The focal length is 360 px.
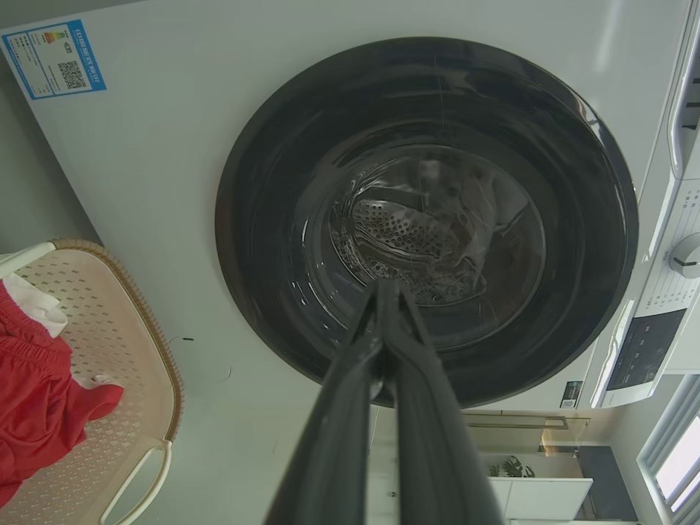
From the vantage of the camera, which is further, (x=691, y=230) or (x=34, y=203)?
(x=34, y=203)

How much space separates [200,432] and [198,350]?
12.27 inches

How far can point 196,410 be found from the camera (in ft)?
2.541

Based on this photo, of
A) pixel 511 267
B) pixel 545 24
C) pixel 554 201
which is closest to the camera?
pixel 545 24

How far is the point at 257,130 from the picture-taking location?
37.1 cm

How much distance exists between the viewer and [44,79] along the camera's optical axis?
41.3cm

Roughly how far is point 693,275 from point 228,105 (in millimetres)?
592

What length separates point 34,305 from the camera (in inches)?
16.09

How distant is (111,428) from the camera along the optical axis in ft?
1.547

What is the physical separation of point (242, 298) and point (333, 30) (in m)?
0.326

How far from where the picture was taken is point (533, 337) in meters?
0.437

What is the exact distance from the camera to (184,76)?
38.2 cm

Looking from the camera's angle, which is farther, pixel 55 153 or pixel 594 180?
pixel 55 153

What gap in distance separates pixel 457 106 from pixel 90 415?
1.851ft

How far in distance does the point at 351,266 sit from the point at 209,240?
191 millimetres

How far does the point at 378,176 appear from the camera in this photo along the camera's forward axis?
423mm

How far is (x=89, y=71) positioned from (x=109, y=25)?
0.058 m

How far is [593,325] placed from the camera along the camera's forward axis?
15.25 inches

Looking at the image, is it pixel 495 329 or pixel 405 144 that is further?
pixel 495 329

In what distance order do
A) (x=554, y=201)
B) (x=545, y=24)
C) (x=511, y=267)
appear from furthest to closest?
1. (x=511, y=267)
2. (x=554, y=201)
3. (x=545, y=24)

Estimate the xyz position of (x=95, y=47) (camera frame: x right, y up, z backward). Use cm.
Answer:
(-26.5, 22.4, -38.4)

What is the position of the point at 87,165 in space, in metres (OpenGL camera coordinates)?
(-0.323, 0.119, -0.457)

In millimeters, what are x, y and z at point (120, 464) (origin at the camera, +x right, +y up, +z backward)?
(-285, -251, -438)
